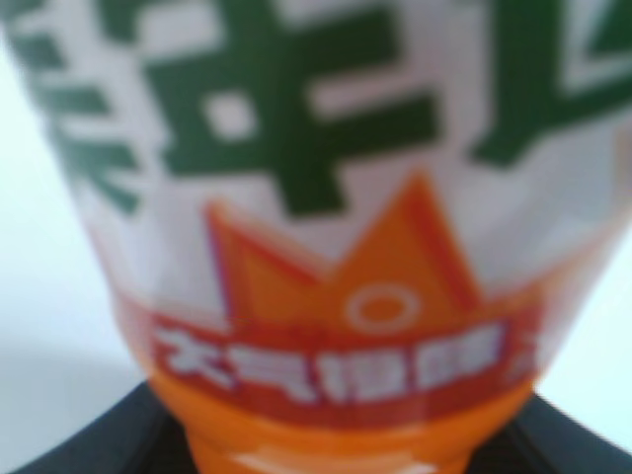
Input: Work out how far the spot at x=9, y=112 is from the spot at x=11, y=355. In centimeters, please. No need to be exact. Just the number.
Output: 17
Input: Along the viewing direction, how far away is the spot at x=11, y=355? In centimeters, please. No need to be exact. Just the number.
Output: 19
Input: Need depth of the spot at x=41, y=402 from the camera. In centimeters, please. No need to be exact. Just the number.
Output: 18
